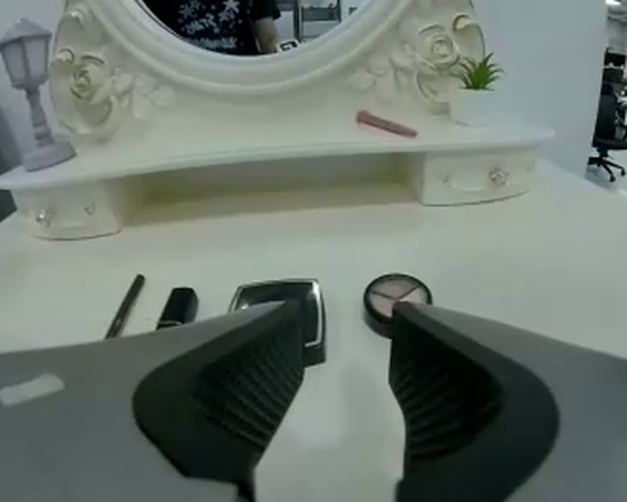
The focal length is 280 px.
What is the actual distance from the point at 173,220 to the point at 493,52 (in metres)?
0.512

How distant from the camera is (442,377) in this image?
8.0 centimetres

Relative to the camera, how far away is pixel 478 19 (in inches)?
10.55

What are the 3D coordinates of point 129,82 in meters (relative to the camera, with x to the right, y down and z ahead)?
(-0.265, -0.213, 0.322)

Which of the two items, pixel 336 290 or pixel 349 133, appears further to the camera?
pixel 349 133

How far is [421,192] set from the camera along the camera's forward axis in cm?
32.4

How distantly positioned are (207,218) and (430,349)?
1.061ft

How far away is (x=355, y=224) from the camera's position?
0.316m

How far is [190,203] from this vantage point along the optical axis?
38.9cm

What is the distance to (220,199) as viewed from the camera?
0.391 m

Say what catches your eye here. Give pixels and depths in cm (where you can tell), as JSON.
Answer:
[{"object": "black lipstick", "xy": [175, 305], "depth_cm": 21.3}, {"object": "thin dark pencil", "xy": [125, 305], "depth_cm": 23.2}, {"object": "lavender lamp", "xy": [35, 95]}, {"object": "square compact", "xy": [279, 292], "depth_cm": 21.9}, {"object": "round compact", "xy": [396, 294], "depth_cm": 20.5}]

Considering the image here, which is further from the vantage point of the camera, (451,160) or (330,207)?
(330,207)

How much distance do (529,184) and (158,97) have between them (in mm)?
528

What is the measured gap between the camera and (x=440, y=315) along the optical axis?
3.56 inches

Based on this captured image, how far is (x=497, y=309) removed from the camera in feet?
0.645

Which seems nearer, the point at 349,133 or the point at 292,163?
the point at 349,133

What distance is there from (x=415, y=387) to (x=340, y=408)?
0.083 meters

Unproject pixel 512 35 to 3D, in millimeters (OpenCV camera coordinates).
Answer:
(300, -309, 283)
